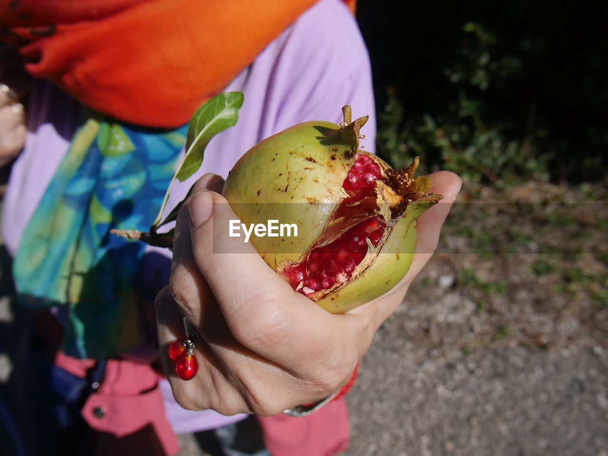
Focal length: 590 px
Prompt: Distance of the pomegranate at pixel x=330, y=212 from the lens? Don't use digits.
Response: two hundred thirty-four millimetres

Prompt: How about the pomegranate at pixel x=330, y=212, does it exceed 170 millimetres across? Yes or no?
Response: no

